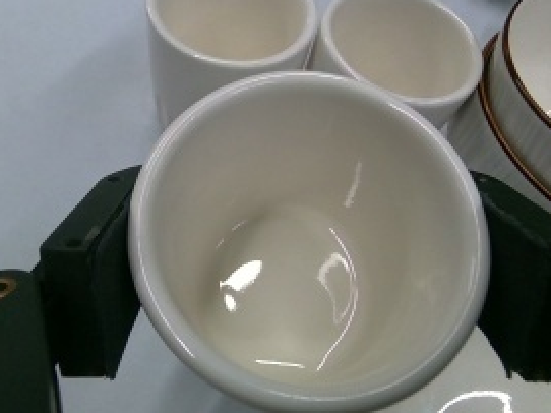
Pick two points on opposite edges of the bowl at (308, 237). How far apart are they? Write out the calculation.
Actual size ≈ 6.4 cm
Edge pixels: (131, 243), (486, 243)
Size in the image = 486 - 131 = 355 px
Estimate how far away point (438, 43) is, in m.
0.18
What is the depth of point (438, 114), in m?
0.16
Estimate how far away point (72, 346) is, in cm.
7.1
